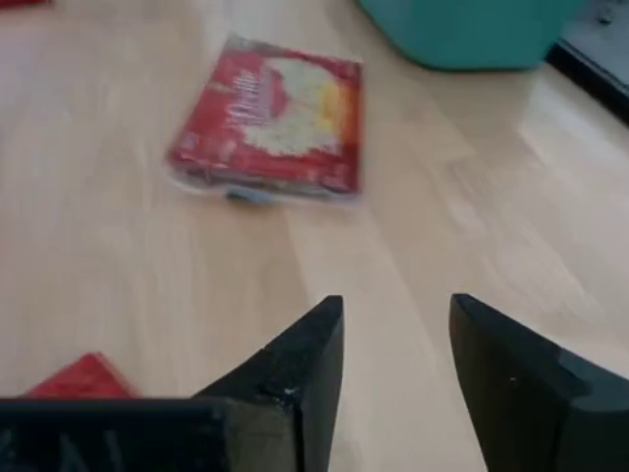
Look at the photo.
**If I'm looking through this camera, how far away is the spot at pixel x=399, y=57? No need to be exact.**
372 mm

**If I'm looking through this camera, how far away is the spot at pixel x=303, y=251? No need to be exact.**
209 mm

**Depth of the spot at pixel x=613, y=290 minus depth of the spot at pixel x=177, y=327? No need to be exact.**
30 mm

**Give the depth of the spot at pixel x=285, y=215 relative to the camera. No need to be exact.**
225 mm

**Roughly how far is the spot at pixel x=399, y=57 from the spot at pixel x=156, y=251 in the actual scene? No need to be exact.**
280 mm

